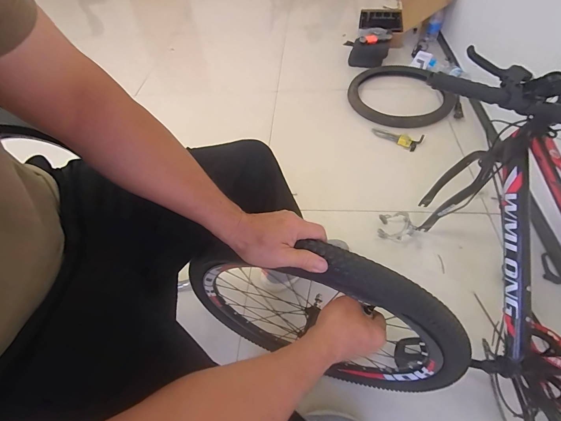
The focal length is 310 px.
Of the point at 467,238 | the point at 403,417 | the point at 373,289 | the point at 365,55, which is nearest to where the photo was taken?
the point at 373,289

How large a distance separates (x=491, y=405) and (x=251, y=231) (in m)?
0.757

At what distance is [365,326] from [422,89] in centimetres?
147.8

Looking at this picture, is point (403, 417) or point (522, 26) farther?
point (522, 26)

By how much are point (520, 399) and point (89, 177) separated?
88.6 cm

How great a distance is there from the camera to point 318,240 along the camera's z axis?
0.416 m

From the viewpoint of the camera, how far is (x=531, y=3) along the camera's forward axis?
59.92 inches

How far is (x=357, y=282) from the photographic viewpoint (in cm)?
39.7

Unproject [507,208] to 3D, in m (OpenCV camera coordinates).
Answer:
(0.493, -0.004, 0.667)

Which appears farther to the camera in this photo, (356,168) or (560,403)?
(356,168)

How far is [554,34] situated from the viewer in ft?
4.819

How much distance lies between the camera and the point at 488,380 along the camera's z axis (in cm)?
74.7

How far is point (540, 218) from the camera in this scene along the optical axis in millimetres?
939

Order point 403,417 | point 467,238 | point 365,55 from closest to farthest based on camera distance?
point 403,417 < point 467,238 < point 365,55

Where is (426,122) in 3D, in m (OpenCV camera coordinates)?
(0.641, -0.386, 1.345)

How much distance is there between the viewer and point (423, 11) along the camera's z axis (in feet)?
5.793

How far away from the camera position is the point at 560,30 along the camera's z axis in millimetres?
1427

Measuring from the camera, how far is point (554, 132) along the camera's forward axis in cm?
57.5

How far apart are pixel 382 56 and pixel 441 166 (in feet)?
2.650

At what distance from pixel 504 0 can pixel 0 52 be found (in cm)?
225.9

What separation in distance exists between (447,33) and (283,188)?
1.685 m

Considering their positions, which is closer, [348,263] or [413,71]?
[348,263]

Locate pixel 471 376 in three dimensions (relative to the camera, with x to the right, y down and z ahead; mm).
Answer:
(474, 412, 761)
